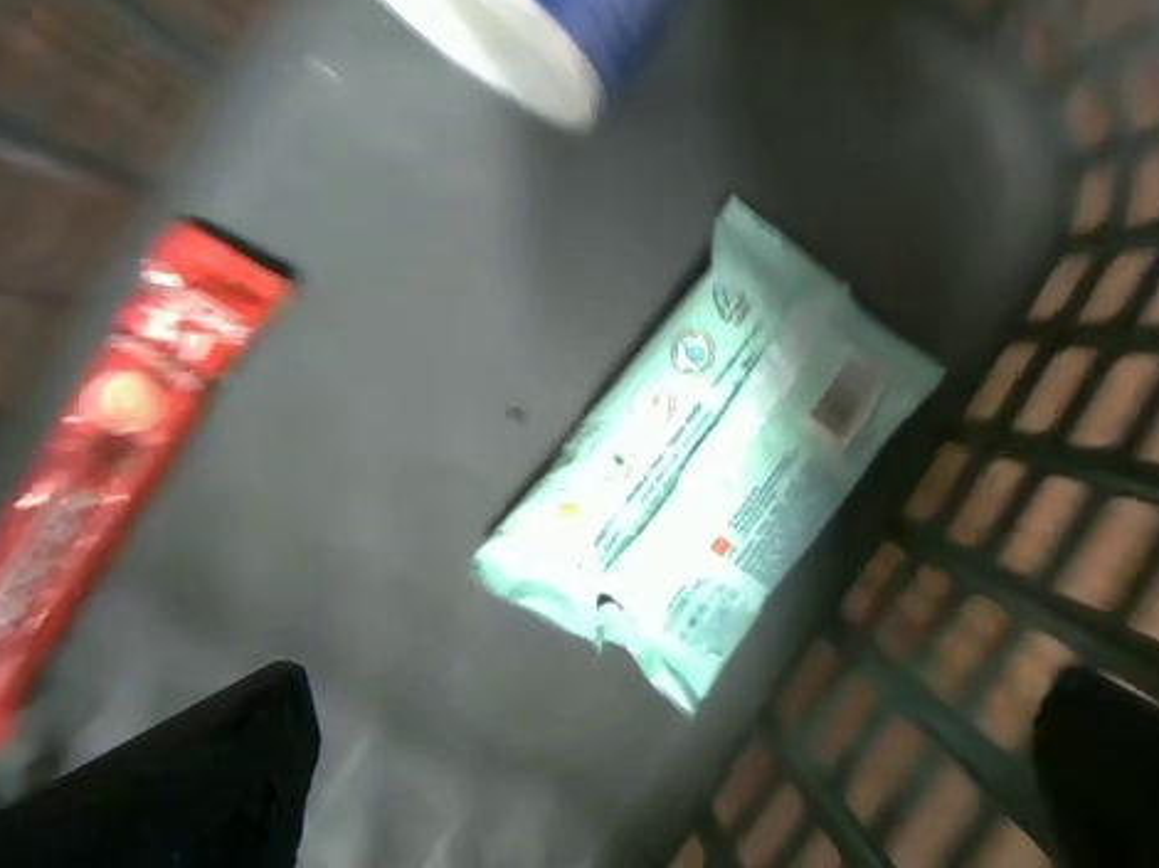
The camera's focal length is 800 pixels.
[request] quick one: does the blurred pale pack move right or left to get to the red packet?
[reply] left
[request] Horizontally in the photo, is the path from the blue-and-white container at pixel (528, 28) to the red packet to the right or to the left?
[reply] left
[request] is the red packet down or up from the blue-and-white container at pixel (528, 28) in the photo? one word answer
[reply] down
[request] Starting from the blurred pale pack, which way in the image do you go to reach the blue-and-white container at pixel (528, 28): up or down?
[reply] up
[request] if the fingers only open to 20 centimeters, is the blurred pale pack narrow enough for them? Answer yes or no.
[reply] Yes
